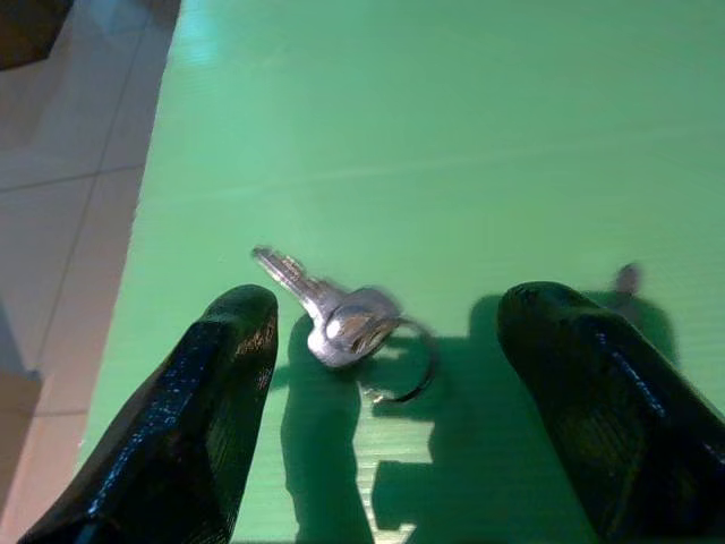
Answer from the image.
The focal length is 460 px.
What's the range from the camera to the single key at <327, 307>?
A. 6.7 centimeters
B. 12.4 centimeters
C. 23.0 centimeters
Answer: B
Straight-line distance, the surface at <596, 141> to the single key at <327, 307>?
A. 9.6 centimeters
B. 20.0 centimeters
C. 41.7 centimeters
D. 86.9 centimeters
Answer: A
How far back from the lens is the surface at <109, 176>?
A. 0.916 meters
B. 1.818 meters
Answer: A
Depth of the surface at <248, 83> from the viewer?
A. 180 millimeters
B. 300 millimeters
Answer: A
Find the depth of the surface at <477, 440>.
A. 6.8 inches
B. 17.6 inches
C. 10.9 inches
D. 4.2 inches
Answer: D
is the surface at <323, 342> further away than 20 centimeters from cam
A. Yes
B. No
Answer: B
